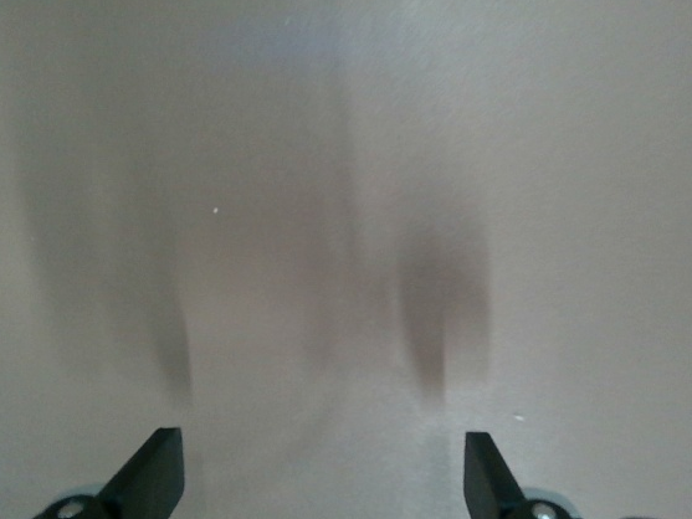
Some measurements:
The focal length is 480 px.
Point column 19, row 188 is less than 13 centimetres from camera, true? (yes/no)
No
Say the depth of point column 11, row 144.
~16.6 centimetres
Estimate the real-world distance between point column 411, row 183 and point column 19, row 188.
~13.5 centimetres
